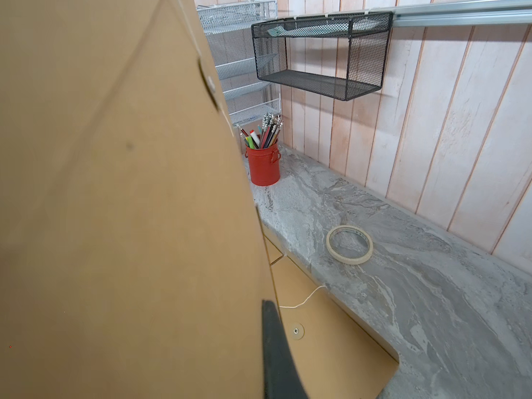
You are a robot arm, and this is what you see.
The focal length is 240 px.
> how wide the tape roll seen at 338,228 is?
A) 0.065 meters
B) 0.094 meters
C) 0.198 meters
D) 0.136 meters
B
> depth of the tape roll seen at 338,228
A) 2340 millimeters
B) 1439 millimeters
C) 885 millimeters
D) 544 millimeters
D
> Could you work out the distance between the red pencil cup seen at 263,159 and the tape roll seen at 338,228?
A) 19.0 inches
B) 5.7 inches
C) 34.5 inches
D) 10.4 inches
D
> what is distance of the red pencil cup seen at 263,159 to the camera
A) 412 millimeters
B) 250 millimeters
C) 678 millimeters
C
